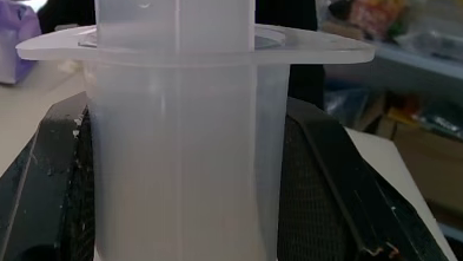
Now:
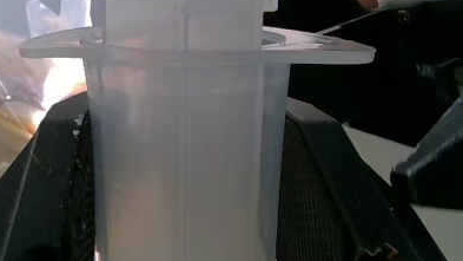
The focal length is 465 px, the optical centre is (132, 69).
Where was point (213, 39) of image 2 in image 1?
moved
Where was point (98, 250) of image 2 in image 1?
moved
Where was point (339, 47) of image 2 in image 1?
on the gripper
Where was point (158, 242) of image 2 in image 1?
moved
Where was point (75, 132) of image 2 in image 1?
on the gripper
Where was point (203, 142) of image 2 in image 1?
moved
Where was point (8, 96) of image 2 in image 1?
out of view
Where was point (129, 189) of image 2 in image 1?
moved
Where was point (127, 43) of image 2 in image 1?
moved
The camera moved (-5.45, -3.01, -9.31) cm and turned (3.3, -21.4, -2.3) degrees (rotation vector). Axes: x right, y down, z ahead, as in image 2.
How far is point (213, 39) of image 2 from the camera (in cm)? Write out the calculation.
Same point in image 1: it moved, so can't triangulate
Depth ≈ 7.4 cm
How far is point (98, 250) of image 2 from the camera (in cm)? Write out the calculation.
Same point in image 1: it moved, so can't triangulate
Depth ≈ 9.0 cm
